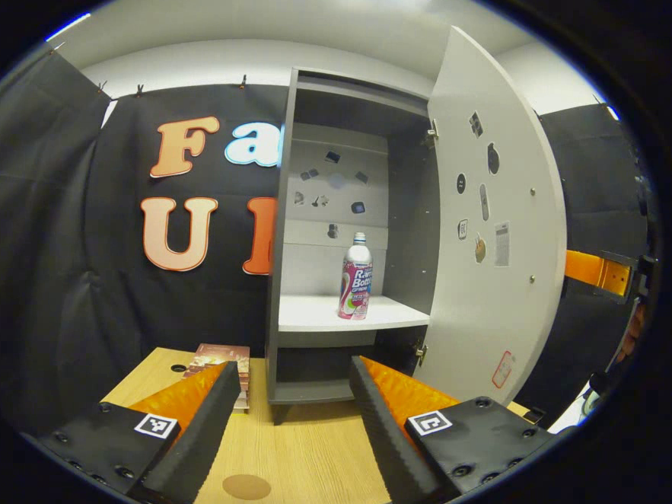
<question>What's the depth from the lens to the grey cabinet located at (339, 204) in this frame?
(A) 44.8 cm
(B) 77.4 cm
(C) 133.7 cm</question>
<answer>B</answer>
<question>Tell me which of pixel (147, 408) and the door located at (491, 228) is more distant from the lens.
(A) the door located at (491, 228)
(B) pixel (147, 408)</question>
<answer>A</answer>
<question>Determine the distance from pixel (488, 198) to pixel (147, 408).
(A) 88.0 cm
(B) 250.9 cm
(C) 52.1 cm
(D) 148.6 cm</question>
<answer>C</answer>
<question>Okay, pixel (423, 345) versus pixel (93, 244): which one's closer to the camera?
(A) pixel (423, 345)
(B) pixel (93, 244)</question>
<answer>A</answer>
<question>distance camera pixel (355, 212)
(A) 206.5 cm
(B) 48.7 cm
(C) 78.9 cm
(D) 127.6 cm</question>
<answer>C</answer>
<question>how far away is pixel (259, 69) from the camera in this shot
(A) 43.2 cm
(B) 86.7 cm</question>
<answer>B</answer>
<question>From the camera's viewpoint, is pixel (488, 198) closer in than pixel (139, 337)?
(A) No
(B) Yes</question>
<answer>B</answer>
